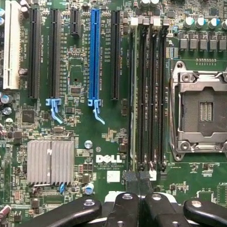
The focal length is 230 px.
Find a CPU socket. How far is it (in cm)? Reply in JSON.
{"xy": [205, 107], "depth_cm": 24.0}
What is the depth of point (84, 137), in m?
0.24
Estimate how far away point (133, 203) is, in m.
0.09
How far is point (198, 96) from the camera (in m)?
0.24
